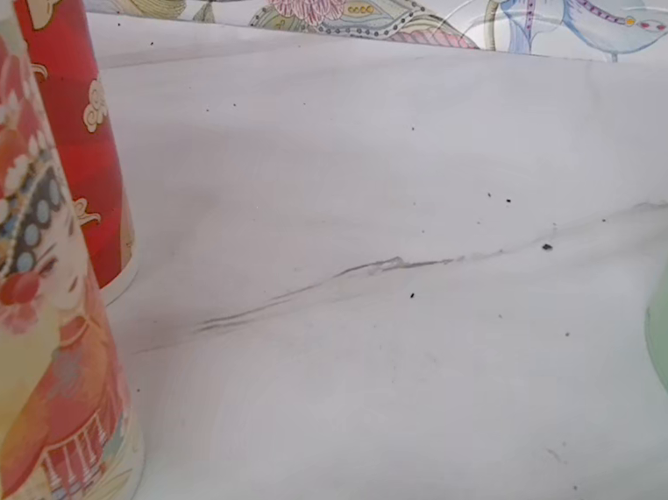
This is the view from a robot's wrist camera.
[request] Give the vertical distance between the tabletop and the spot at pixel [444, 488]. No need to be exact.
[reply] Measured up from the tabletop, the spot at pixel [444, 488] is at 0 cm.
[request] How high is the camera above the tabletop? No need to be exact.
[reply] The lens's height over the tabletop is 19 cm.
